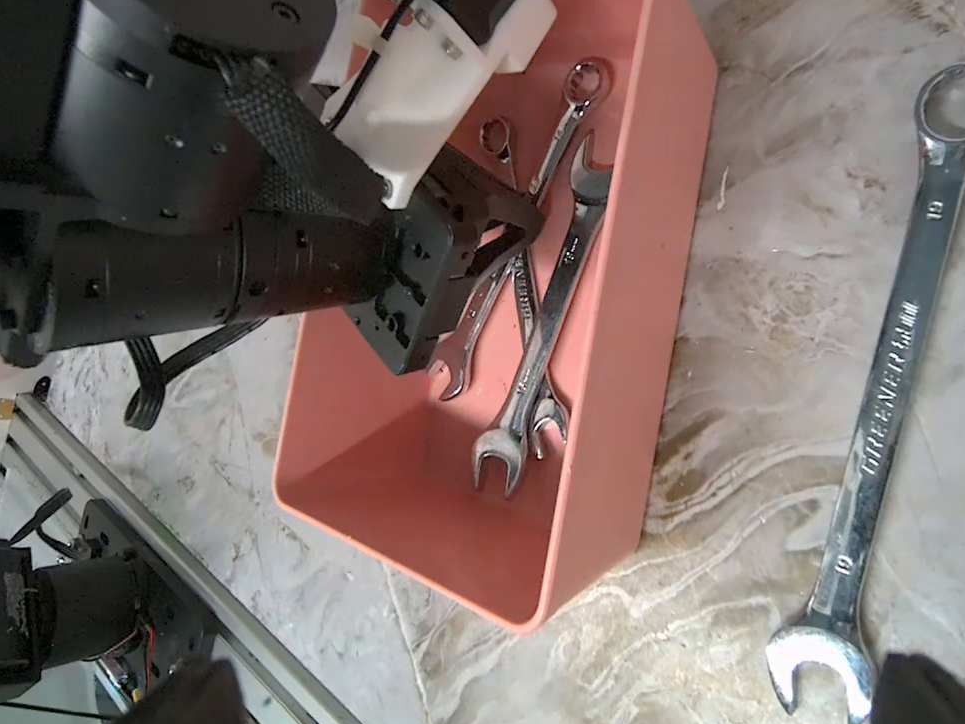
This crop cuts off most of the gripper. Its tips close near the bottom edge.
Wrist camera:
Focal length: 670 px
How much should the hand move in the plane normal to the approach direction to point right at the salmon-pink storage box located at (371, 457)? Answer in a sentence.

Aligning the claw with the salmon-pink storage box located at (371, 457) in the gripper's own frame takes 10.2 cm left and 13.6 cm down.

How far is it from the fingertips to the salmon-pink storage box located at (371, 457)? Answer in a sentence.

The gap from the gripper tips to the salmon-pink storage box located at (371, 457) is around 27.8 cm.

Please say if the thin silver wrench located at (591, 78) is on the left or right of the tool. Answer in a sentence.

From the hand's current position, the thin silver wrench located at (591, 78) is to the right.

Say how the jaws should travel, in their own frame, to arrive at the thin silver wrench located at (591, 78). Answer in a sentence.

Measured from the fingertips in gripper coordinates, the thin silver wrench located at (591, 78) lies 1.2 cm right, 3.4 cm up and 27.6 cm forward.

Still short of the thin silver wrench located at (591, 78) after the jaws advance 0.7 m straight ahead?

No

